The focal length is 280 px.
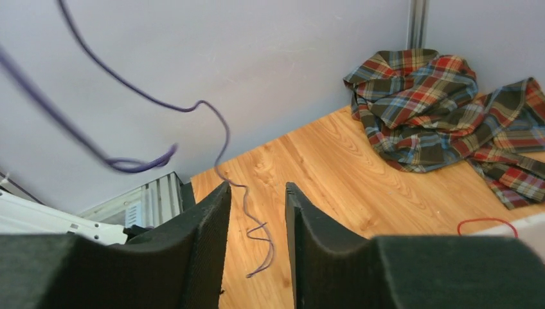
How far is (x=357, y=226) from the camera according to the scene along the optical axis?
0.484m

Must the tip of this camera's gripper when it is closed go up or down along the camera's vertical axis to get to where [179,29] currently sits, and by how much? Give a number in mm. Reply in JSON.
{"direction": "up", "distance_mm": 258}

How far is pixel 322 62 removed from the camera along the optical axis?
692 millimetres

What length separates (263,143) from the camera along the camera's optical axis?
717 millimetres

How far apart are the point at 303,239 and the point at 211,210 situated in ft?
0.123

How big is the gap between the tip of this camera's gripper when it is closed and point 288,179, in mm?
459

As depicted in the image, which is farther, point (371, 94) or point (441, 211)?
point (371, 94)

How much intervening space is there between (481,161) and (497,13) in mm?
297

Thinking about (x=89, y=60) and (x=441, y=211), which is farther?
(x=89, y=60)

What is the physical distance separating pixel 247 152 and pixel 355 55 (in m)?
0.376

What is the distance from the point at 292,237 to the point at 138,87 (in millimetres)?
566

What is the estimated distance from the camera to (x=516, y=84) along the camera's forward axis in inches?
21.57

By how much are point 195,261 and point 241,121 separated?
2.100 ft

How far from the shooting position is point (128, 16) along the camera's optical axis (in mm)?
493

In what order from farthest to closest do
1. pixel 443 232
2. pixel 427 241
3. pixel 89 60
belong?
pixel 89 60, pixel 443 232, pixel 427 241

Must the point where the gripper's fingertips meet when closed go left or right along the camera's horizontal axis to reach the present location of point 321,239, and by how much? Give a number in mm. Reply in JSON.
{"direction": "right", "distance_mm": 19}

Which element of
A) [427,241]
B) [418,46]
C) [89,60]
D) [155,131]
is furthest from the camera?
[418,46]

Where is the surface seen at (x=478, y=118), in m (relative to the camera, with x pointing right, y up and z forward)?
(0.398, 0.065, 0.523)

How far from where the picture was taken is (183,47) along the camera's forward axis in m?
0.556

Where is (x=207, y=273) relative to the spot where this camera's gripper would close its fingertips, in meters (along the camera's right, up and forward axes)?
(-0.015, -0.021, -0.057)

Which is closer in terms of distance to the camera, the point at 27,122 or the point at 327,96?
the point at 27,122

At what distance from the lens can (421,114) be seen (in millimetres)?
584

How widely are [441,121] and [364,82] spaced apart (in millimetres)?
207

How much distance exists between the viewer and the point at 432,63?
2.067 feet

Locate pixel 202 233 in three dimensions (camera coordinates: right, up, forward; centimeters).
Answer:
(-2.1, -2.5, 8.5)

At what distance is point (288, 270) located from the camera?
0.459 m

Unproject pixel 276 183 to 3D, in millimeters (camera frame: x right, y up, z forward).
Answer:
(14, -66, 605)
